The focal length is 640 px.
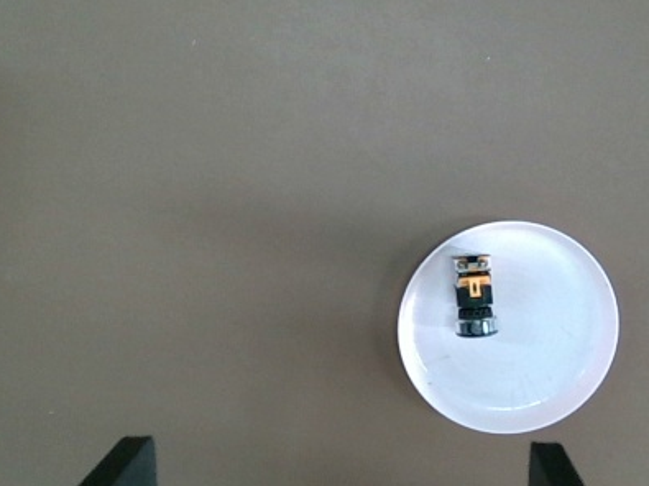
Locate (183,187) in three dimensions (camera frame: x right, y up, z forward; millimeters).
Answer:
(-118, 47, 551)

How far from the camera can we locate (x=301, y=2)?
51.4 cm

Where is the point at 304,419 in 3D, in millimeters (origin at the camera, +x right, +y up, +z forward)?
(-16, -157, 575)

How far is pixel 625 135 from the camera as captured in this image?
50.2cm

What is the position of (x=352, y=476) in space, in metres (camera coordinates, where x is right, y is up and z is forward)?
(0.026, -0.212, 0.580)

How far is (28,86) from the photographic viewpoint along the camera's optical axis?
550mm

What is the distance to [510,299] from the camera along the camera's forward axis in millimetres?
534

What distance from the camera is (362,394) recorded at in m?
0.565

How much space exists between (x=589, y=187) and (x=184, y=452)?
0.426m

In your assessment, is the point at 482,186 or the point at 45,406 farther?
the point at 45,406

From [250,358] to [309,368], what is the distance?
0.053 metres

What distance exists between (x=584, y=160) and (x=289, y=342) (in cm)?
29.6

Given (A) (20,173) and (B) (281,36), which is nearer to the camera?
(B) (281,36)

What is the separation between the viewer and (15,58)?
54.8 centimetres

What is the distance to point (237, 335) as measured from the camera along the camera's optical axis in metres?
0.568

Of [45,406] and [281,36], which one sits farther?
[45,406]

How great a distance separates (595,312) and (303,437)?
279mm

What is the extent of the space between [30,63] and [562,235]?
46.4 cm

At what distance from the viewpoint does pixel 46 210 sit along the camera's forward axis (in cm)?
56.7

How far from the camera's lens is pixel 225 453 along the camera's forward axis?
1.931 feet

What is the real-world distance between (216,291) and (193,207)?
0.245 feet
